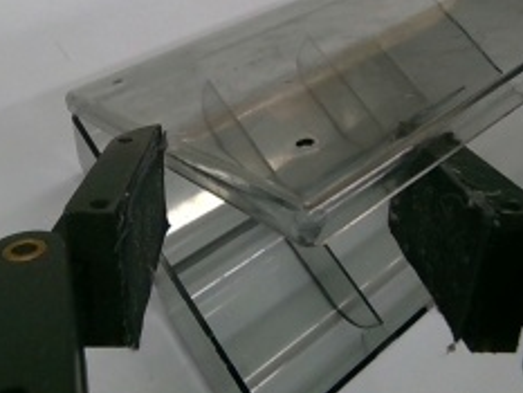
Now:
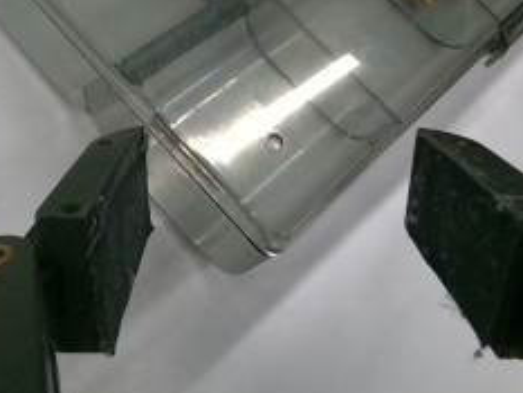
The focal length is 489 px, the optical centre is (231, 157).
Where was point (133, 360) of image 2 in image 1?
out of view
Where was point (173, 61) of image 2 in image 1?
[221, 246]
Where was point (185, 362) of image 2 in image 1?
out of view
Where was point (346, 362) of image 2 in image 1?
out of view
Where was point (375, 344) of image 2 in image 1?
out of view
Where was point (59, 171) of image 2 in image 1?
hidden
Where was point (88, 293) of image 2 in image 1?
on the gripper
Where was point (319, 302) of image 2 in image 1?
out of view
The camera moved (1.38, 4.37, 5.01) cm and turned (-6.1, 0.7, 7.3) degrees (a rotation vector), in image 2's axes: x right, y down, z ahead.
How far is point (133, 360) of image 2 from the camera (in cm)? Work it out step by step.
In image 1: out of view, so can't triangulate
Depth ≈ 12.5 cm
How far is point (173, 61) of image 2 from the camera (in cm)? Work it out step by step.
In image 1: (221, 246)
Lens distortion: small
With the camera's turn undone = (221, 246) rotated by (6.1, -0.7, -7.3) degrees = (223, 194)
Shift in y = 194 − 61 = 133 px
Pixels from centre = 194 − 157 = 37 px
Depth = (focal length × move down − pixels from centre × move ahead) ÷ shift = (489 × 4.37 − 37 × 5.01) ÷ 133 = (2136.93 − 185.37) ÷ 133 = 1951.56 ÷ 133 = 14.7 cm
